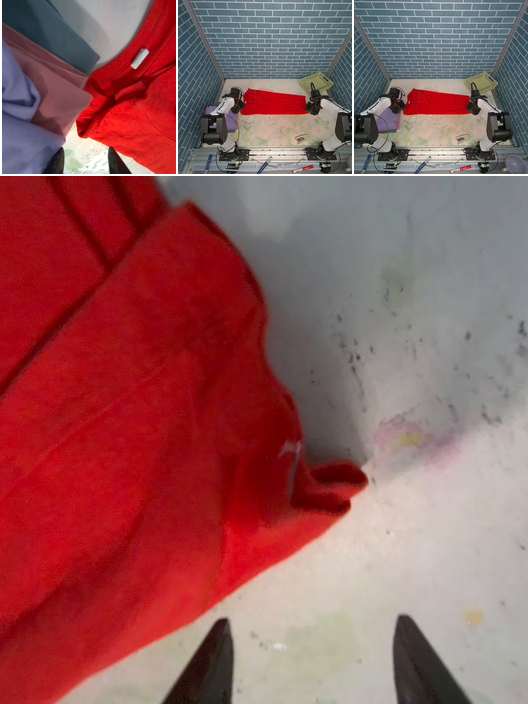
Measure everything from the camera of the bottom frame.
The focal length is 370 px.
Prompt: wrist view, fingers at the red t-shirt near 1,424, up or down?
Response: Up

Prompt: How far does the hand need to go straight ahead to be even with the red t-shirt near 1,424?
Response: About 0.051 m

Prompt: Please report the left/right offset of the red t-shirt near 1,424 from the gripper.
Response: 0.106 m left

